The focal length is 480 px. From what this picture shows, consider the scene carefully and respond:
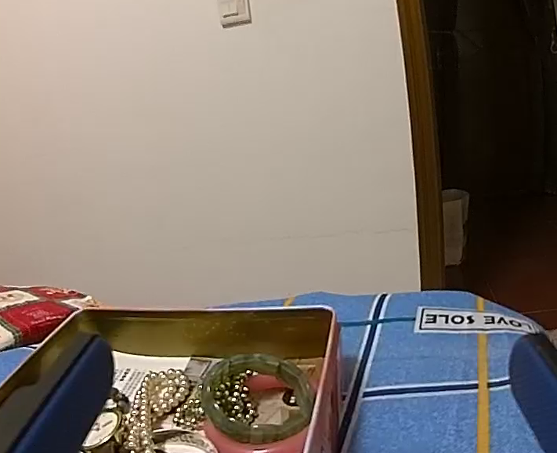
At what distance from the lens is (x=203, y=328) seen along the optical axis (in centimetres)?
32.2

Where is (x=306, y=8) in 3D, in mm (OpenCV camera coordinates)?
(69, -568, 1162)

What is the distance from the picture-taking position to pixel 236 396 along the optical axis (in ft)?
0.88

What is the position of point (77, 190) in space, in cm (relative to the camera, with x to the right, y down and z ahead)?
(-64.3, -11.0, 144.2)

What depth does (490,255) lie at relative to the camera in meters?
2.01

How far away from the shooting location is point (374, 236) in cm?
130.5

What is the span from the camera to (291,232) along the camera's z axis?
1345mm

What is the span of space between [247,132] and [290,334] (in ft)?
3.39

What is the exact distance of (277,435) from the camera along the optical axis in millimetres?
235

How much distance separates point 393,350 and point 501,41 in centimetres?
265.5

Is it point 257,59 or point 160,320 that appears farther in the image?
point 257,59

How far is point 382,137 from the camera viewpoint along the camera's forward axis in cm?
122.1

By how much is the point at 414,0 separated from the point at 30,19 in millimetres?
1193

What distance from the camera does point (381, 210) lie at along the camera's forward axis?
1.28 meters

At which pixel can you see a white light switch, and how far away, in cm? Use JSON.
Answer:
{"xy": [234, 8], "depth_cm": 119.8}

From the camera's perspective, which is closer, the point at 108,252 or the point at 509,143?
the point at 108,252

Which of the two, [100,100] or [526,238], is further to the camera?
[526,238]

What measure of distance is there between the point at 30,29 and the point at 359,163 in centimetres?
114.2
